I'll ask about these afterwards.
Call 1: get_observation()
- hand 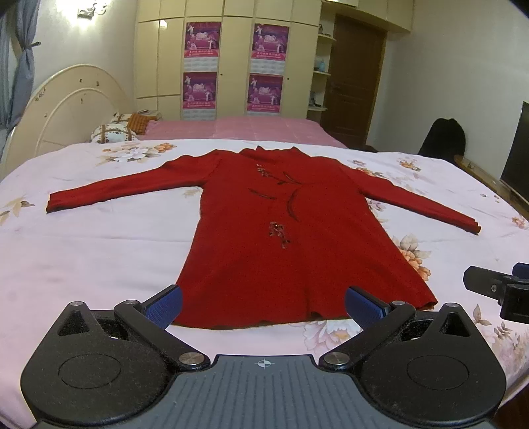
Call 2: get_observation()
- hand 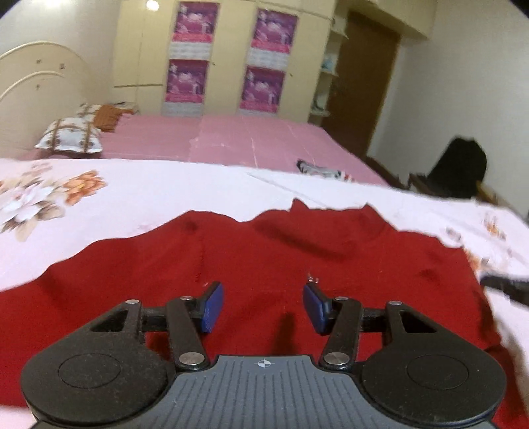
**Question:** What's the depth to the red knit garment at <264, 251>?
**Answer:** Around 220 mm

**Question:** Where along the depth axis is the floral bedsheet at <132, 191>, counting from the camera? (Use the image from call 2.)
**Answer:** Around 261 mm

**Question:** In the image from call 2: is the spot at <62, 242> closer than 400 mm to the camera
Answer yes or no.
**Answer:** Yes

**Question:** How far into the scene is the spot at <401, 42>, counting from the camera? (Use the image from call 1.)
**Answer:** Around 2281 mm

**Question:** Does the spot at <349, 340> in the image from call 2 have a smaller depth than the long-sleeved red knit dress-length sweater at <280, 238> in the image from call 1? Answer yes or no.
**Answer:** Yes

